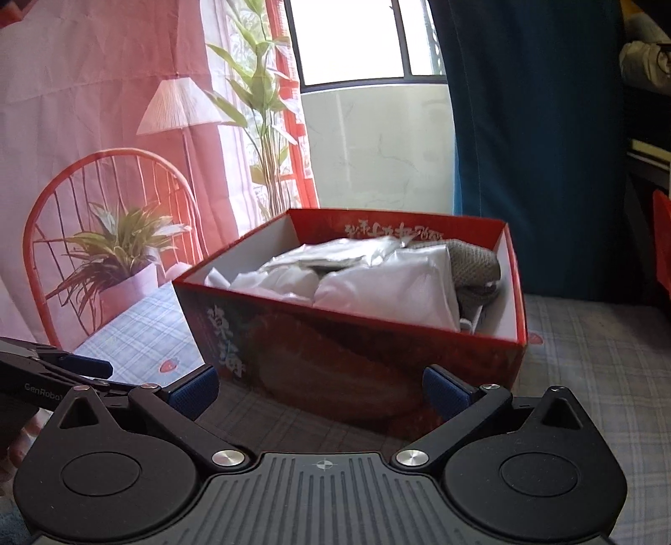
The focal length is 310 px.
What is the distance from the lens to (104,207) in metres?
0.457

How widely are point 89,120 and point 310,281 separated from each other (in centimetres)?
50.7

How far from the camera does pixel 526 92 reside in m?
0.276

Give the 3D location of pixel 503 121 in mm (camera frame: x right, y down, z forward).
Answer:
(247, -231, 321)

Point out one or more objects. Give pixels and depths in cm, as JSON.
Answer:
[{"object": "silver pouch", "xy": [336, 254], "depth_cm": 30.5}, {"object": "red cardboard box", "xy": [336, 361], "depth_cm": 22.4}]

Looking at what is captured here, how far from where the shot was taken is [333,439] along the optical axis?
257mm

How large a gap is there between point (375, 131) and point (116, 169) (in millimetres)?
1675

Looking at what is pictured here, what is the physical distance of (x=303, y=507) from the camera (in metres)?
0.044

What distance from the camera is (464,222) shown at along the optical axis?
1.102 feet

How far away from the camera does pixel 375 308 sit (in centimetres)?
21.4

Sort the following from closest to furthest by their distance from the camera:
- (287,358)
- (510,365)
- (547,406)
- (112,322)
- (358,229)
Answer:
(547,406)
(510,365)
(287,358)
(358,229)
(112,322)

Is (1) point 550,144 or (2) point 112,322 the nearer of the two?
(1) point 550,144

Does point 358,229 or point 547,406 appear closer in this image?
point 547,406

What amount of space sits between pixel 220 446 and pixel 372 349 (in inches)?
6.00

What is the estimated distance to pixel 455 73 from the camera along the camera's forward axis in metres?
0.322

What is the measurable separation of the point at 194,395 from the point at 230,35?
2.886ft

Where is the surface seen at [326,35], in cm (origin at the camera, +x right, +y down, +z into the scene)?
(4.2, -169.2, 153.5)

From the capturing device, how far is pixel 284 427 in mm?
275
